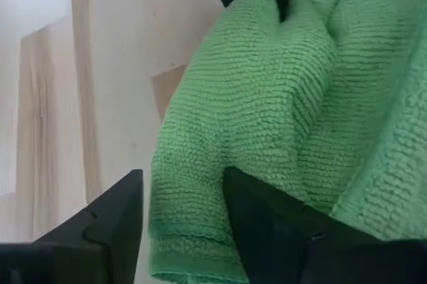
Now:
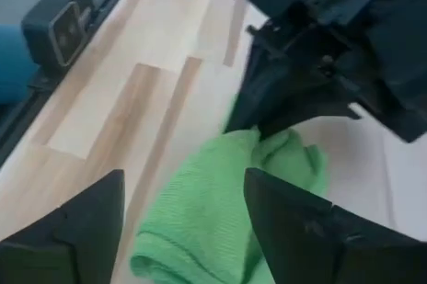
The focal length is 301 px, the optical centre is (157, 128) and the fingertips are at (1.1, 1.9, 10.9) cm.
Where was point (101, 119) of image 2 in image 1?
[13, 128]
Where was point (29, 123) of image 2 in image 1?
out of view
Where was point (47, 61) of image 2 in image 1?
out of view
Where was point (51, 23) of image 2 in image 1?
out of view
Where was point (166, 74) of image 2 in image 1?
[57, 26]
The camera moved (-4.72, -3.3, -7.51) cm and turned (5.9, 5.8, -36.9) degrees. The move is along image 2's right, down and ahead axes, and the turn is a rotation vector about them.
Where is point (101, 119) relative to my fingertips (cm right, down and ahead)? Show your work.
In image 1: (13, 128)
Lens distortion: small
With the camera's turn undone = (13, 128) rotated by (-5.9, -5.8, 36.9) degrees = (-2, 58)
Disparity in x = -2 - 101 = -103 px
Pixels from centre = -2 - 157 = -159 px
Depth = (focal length * move right - pixels from centre * move ahead) / disparity = (301 * (-4.72) - (-159) * (-7.51)) / (-103) = (-1420.72 - 1194.09) / (-103) = -2614.81 / (-103) = 25.4 cm
Right of the camera = (x - centre x) * depth / focal length = (101 - 157) * 25.4 / 301 = -4.7 cm
Down from the camera = (y - centre y) * depth / focal length = (119 - 128) * 25.4 / 301 = -0.8 cm
From the fingertips = (right, down, depth) - fingertips = (-4.7, -0.8, 25.4) - (1.1, 1.9, 10.9) = (-5.8, -2.7, 14.5) cm
Would closing now pinch that exact spot? no
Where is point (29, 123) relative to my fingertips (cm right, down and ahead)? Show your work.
In image 1: out of view, so can't triangulate
Depth by eye ≈ 24.5 cm
Right of the camera = (x - centre x) * depth / focal length = (29 - 157) * 24.5 / 301 = -10.4 cm
Down from the camera = (y - centre y) * depth / focal length = (123 - 128) * 24.5 / 301 = -0.4 cm
From the fingertips = (right, down, depth) - fingertips = (-10.4, -0.4, 24.5) - (1.1, 1.9, 10.9) = (-11.5, -2.3, 13.6) cm
Would closing now pinch that exact spot? no
